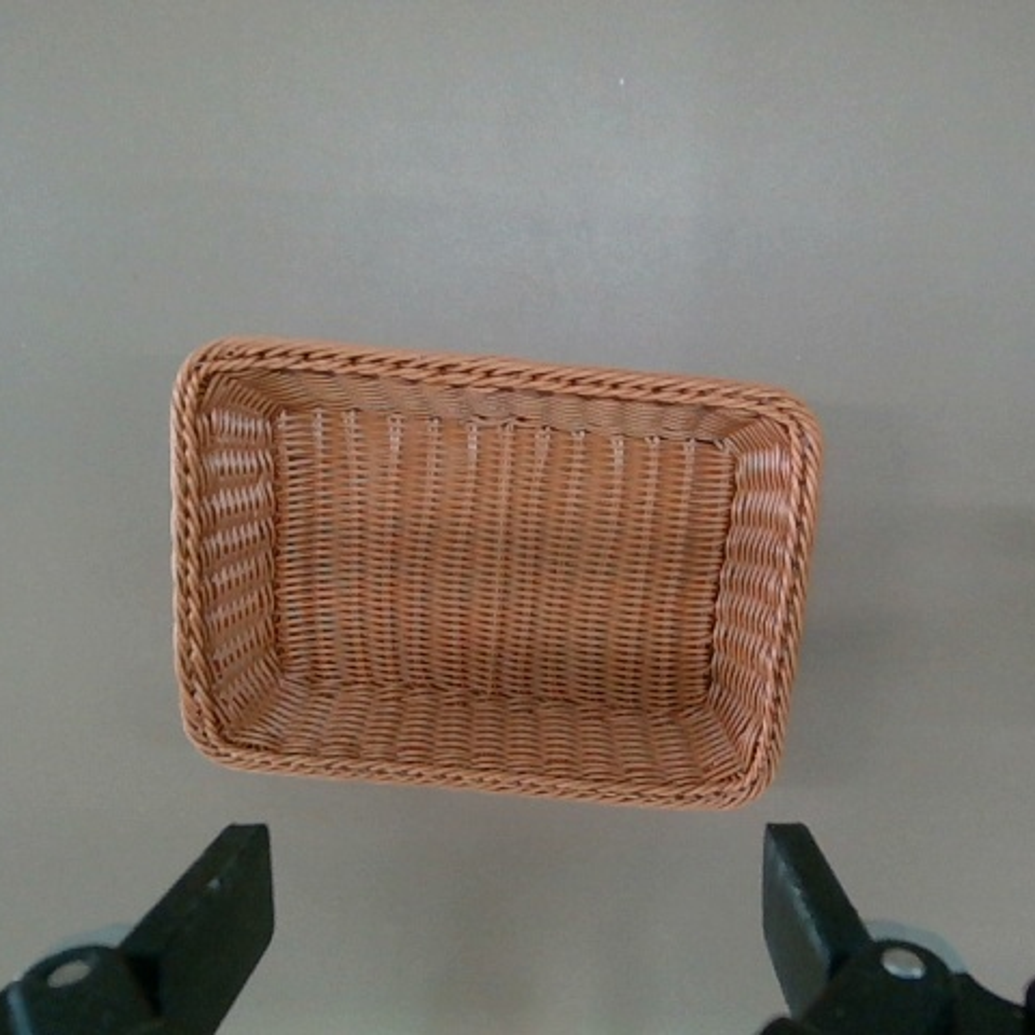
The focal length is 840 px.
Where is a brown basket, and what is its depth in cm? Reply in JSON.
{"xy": [481, 572], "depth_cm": 50.8}
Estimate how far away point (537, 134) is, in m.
0.463
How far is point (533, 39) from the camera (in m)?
0.453
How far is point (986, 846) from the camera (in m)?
0.550
